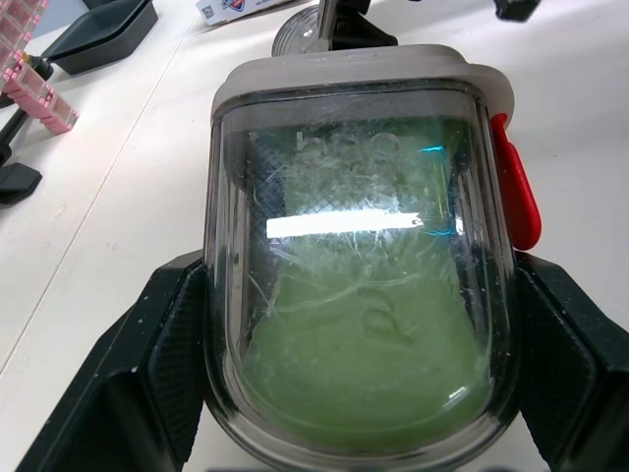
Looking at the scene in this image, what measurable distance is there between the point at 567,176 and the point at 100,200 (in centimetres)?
24.9

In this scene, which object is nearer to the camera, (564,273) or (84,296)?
(564,273)

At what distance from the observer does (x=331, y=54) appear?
85 mm

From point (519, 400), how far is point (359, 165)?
2.12 inches

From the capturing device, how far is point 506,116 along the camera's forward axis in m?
0.091

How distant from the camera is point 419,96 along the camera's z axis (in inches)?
3.14

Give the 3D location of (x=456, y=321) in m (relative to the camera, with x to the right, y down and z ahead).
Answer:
(0.025, 0.016, 0.069)

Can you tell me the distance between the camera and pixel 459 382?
65 millimetres

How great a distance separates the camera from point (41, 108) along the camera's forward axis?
0.318m

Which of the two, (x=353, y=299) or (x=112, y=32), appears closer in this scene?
(x=353, y=299)

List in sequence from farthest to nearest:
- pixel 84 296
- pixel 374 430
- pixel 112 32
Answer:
pixel 112 32 > pixel 84 296 > pixel 374 430

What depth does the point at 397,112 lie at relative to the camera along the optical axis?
0.079m

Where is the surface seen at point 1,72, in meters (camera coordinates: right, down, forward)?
(-0.236, -0.120, 0.286)

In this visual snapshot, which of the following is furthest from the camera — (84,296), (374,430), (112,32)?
(112,32)

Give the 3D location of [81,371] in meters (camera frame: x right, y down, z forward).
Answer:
(-0.036, 0.021, 0.058)

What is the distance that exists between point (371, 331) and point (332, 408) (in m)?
0.015

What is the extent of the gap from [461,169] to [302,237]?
0.035m

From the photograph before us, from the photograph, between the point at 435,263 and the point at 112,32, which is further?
the point at 112,32

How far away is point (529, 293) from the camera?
0.073 meters

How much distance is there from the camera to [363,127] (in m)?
0.080

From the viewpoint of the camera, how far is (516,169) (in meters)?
0.086

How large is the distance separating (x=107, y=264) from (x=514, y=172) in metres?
0.188
